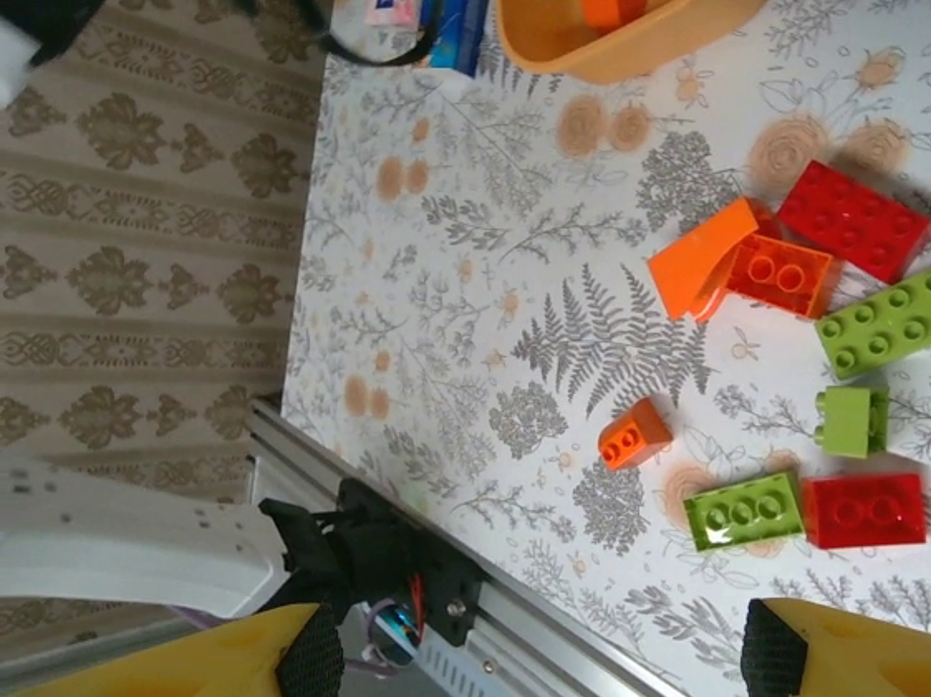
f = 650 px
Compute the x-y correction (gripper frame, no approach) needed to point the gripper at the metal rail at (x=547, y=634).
10 millimeters to the right, 281 millimeters down
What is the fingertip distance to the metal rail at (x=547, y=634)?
390 millimeters
